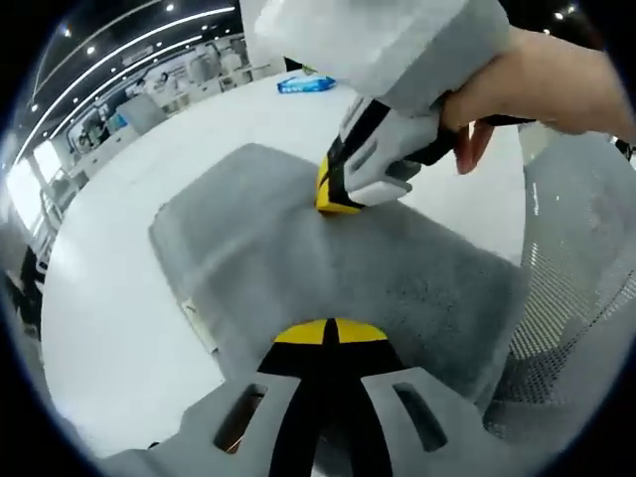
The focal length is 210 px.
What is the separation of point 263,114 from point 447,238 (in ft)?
1.413

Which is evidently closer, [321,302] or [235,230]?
[321,302]

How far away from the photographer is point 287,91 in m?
0.527

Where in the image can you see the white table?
[109,308]

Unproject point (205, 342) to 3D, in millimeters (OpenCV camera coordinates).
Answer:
(-83, 77, 113)

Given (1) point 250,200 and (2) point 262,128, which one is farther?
(2) point 262,128

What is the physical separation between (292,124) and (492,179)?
1.077 ft

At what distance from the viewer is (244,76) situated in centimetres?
286.5

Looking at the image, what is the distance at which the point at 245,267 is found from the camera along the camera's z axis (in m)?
0.140

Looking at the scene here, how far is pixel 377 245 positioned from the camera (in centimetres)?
13.5

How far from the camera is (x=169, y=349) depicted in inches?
4.26

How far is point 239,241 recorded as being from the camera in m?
0.155

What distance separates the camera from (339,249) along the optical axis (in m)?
0.137

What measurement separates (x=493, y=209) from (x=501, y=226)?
0.082 feet

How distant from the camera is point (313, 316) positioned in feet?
0.373

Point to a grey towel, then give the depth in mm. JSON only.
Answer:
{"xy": [328, 268], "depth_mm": 130}

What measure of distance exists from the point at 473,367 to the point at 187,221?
0.856 ft

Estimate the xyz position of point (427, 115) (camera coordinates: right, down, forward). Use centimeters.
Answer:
(3.8, -4.3, 6.3)

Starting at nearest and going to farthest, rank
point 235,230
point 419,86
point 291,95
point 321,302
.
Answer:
1. point 419,86
2. point 321,302
3. point 235,230
4. point 291,95
